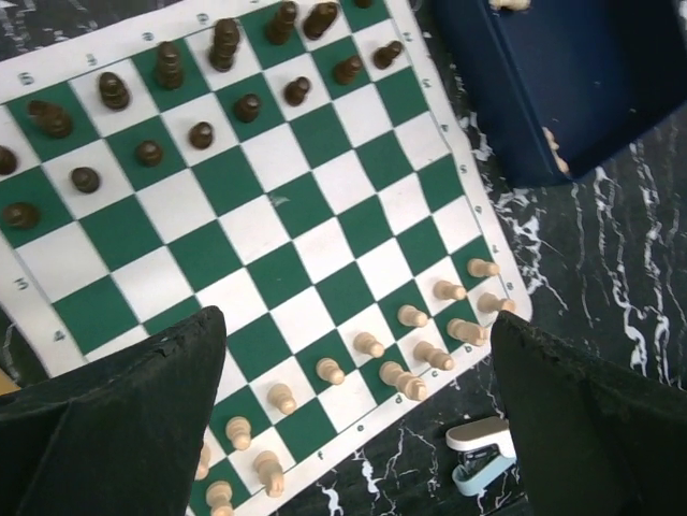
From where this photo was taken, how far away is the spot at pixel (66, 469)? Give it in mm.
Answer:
70 mm
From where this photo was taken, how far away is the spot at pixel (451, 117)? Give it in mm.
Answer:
371 mm
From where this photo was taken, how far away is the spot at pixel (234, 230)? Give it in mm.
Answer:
318 mm
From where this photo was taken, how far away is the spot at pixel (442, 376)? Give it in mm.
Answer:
382 mm
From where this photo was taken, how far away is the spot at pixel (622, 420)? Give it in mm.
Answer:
71 mm
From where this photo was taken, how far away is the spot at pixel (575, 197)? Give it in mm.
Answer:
423 mm
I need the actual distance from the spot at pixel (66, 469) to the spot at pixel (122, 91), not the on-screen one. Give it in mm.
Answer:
247 mm
